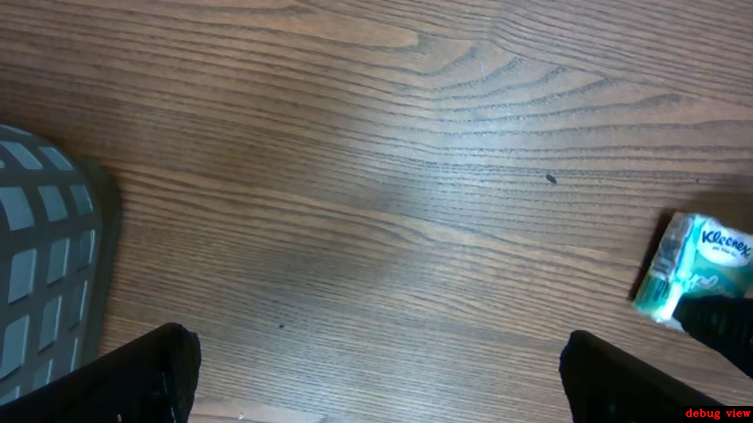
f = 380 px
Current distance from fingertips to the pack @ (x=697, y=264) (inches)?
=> It's 10.4 inches.
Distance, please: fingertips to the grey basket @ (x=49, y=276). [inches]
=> My estimate: 7.2 inches.
